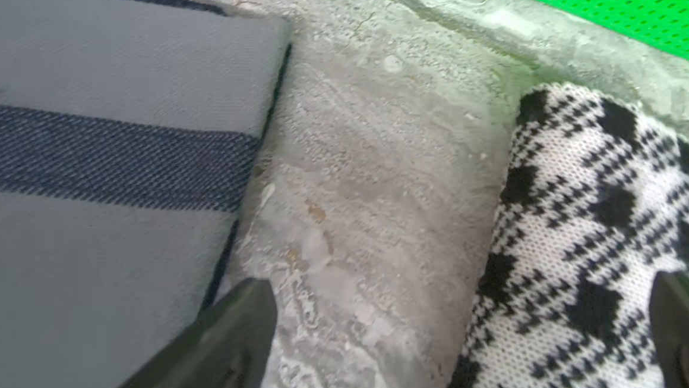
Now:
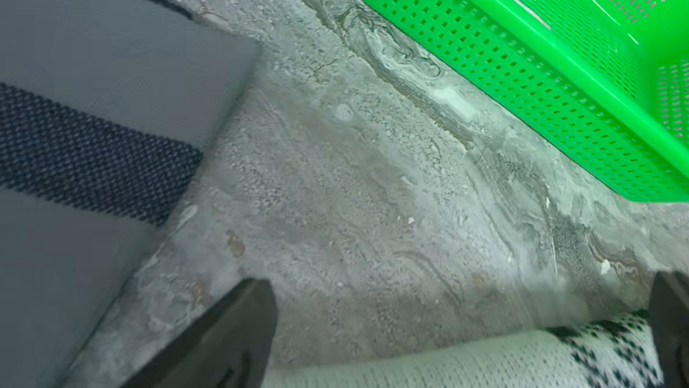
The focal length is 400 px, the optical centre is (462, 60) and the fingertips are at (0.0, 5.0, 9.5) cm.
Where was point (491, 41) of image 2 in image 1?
out of view
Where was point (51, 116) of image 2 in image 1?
[125, 135]
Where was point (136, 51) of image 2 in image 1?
[178, 58]
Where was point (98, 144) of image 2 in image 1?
[167, 150]
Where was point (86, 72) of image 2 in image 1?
[140, 89]
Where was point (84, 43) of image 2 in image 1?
[132, 64]
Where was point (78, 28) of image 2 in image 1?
[124, 51]
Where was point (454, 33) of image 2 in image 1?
out of view
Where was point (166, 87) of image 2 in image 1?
[210, 84]
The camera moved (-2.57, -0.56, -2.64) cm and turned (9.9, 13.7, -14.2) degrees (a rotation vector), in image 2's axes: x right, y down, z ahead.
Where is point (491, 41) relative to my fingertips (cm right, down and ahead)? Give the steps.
Same point in image 1: out of view, so can't triangulate
Depth by eye: about 24.1 cm
Right of the camera = (x - centre x) * depth / focal length = (491 - 462) * 24.1 / 400 = 1.7 cm
Down from the camera = (y - centre y) * depth / focal length = (41 - 60) * 24.1 / 400 = -1.1 cm
From the fingertips = (right, down, depth) - fingertips = (1.7, -1.1, 24.1) - (0.0, 5.0, 9.5) = (1.7, -6.1, 14.6) cm
Between the fingers? no
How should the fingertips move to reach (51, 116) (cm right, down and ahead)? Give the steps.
Same point in image 1: (125, 135)
Lens distortion: small
Without the rotation = (125, 135) rotated by (-9.9, -13.7, 14.2) degrees = (-126, 113)
Shift in x = -126 - 51 = -177 px
Pixels from centre = -126 - 462 = -588 px
Depth = (focal length * move right - pixels from centre * move ahead) / shift = (400 * (-2.57) - (-588) * (-2.64)) / (-177) = (-1028 - 1552.32) / (-177) = -2580.32 / (-177) = 14.6 cm
Right of the camera = (x - centre x) * depth / focal length = (51 - 462) * 14.6 / 400 = -15.0 cm
Down from the camera = (y - centre y) * depth / focal length = (116 - 60) * 14.6 / 400 = 2.0 cm
From the fingertips = (right, down, depth) - fingertips = (-15.0, 2.0, 14.6) - (0.0, 5.0, 9.5) = (-15.0, -3.0, 5.1) cm
Between the fingers? no
